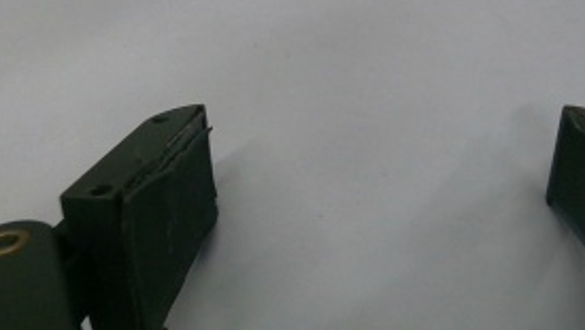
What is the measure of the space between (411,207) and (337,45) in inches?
1.91

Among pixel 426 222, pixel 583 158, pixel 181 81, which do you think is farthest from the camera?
pixel 181 81

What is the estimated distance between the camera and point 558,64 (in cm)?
11.3

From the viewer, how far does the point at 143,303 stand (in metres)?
0.068

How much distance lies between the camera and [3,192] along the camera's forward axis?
11.5 centimetres

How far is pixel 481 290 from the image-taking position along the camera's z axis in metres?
0.094

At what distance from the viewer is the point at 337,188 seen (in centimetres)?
10.7

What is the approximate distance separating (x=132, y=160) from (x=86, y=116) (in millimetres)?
57

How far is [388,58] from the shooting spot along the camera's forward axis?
0.119 metres

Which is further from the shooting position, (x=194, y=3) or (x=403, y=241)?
(x=194, y=3)

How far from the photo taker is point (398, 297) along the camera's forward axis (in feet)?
0.314

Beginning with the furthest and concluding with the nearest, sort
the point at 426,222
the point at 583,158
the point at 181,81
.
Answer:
1. the point at 181,81
2. the point at 426,222
3. the point at 583,158

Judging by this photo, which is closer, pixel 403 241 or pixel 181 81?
pixel 403 241

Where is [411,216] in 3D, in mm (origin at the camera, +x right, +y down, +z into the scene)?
(27, 11, 102)

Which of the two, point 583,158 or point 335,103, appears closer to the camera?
point 583,158

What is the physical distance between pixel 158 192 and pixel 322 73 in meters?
0.061

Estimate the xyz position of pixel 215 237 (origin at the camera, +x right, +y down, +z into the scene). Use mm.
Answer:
(-16, 16, 106)

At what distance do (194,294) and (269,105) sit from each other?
0.155 feet

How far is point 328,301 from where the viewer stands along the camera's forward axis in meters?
0.097

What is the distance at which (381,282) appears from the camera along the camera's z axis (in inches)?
3.83

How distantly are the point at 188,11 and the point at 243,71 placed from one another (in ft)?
0.088

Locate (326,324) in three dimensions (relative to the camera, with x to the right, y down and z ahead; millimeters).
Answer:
(7, 32, 96)

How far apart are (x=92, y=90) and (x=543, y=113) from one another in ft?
0.376
